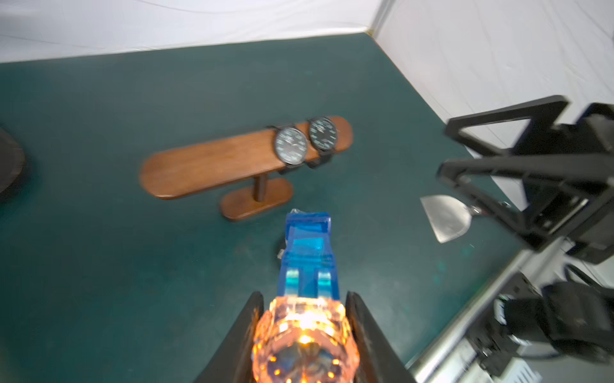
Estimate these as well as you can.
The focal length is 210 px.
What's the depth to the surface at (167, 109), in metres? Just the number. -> 0.41
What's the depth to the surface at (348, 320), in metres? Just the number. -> 0.08
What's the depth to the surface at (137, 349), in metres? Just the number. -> 0.26
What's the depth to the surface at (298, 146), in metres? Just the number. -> 0.25
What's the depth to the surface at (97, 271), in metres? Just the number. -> 0.28
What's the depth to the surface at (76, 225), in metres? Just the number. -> 0.30
